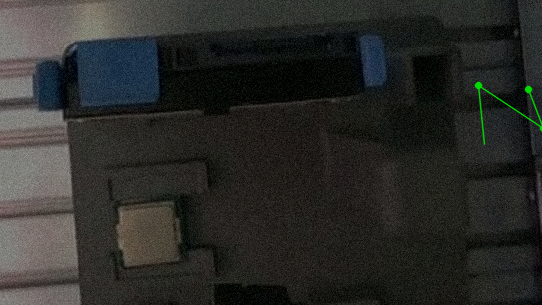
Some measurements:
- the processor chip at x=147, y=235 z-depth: 34.6 cm
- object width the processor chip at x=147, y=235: 3.4 cm
